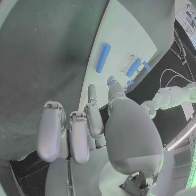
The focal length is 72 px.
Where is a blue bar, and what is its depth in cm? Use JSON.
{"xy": [102, 57], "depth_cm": 11.4}
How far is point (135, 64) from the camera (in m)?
0.197
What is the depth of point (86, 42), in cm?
9.0
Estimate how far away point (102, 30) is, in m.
0.084
